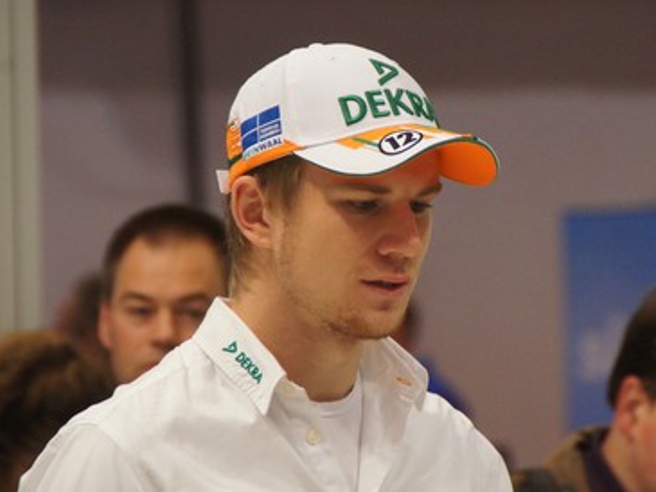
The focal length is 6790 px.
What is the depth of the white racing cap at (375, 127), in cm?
610.0
